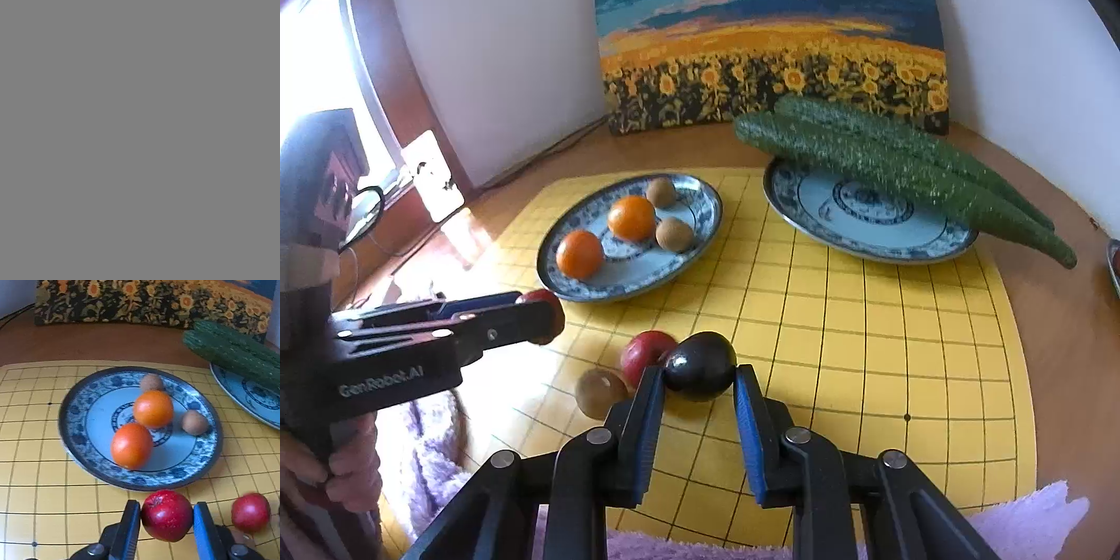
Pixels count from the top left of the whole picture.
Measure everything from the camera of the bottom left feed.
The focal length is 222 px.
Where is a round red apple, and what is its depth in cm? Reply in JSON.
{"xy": [167, 515], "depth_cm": 11.2}
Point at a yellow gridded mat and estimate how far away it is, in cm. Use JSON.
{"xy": [29, 492], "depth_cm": 14.1}
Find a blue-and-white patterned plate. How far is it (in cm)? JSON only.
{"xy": [137, 480], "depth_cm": 16.1}
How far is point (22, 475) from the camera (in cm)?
14.7
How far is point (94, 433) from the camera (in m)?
0.182
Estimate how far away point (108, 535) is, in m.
0.089
